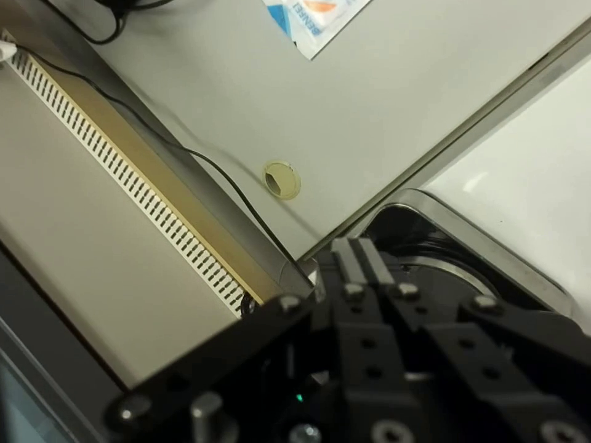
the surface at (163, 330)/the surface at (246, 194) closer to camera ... the surface at (163, 330)
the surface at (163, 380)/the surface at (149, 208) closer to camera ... the surface at (163, 380)
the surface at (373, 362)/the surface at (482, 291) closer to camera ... the surface at (373, 362)
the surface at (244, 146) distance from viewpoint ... 0.78 m
